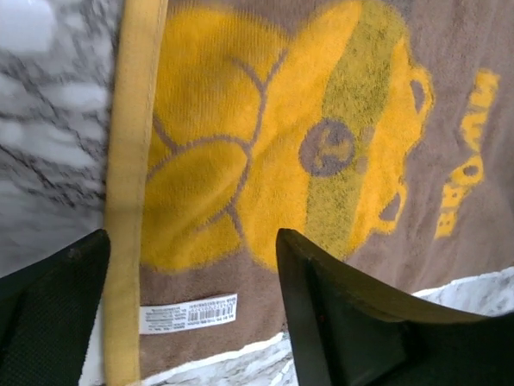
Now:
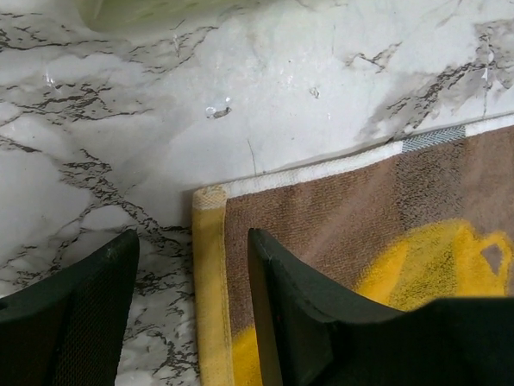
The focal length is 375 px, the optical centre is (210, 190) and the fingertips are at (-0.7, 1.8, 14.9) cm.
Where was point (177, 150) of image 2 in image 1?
out of view
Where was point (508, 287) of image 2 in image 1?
[423, 133]
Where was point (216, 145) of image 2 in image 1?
out of view
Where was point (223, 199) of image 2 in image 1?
out of view
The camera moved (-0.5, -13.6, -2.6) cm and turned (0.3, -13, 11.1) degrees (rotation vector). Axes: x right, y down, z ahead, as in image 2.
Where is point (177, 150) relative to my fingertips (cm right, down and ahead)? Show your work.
In image 1: out of view, so can't triangulate
Depth ≈ 15.2 cm
Right of the camera = (x − centre x) × depth ÷ focal length = (177 − 210) × 15.2 ÷ 375 = -1.3 cm
Down from the camera = (y − centre y) × depth ÷ focal length = (150 − 190) × 15.2 ÷ 375 = -1.6 cm
From the fingertips = (right, down, depth) − fingertips = (-1.3, -1.6, 15.2) − (-0.7, 1.8, 14.9) = (-0.6, -3.4, 0.3) cm
Between the fingers? no
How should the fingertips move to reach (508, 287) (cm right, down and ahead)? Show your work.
In image 1: (423, 133)
Lens distortion: small
Corrected for the turn = (423, 133) rotated by (-0.3, 13, -11.1) degrees = (535, 69)
Disparity in y = 69 − 287 = -218 px
Pixels from centre = 69 − 190 = -121 px
Depth = (focal length × move down − pixels from centre × move ahead) ÷ disparity = (375 × (-13.6) − (-121) × (-2.6)) ÷ (-218) = (-5100 − 314.6) ÷ (-218) = -5414.6 ÷ (-218) = 24.8 cm
Right of the camera ≈ 20.0 cm
Down from the camera ≈ 6.5 cm
From the fingertips = (right, down, depth) − fingertips = (20.0, 6.5, 24.8) − (-0.7, 1.8, 14.9) = (20.7, 4.7, 9.9) cm
Between the fingers? no
